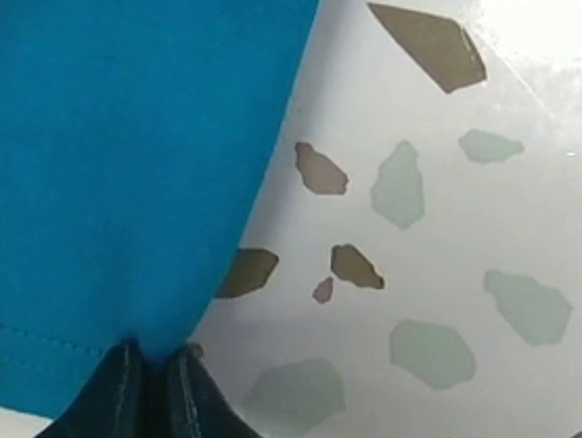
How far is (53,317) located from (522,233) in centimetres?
7.9

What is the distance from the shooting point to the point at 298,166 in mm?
129

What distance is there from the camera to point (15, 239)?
13.5 cm

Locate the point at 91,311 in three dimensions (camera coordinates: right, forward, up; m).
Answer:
(-0.035, 0.140, -0.016)

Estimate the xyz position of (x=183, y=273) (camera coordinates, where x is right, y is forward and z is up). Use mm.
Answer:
(-18, 135, -9)

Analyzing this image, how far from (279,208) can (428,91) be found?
29 millimetres

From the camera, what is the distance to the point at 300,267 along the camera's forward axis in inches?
5.41

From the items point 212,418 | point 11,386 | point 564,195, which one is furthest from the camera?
point 11,386

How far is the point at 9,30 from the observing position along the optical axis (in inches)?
4.71

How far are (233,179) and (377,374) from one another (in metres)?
0.045

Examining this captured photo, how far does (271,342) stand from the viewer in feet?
0.475

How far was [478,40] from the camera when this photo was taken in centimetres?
11.9

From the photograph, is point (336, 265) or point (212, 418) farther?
point (336, 265)

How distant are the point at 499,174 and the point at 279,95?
35 millimetres

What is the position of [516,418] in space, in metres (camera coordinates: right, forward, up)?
(0.038, 0.147, -0.034)

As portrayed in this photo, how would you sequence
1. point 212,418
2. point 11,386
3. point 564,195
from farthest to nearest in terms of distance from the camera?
point 11,386 > point 564,195 > point 212,418

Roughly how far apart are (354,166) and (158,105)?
0.031 m

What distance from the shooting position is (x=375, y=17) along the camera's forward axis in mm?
118

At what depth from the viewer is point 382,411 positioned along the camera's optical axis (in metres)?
0.149

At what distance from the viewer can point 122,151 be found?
12.7 centimetres

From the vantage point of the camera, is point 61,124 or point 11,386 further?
point 11,386

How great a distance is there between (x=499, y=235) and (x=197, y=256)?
0.153ft
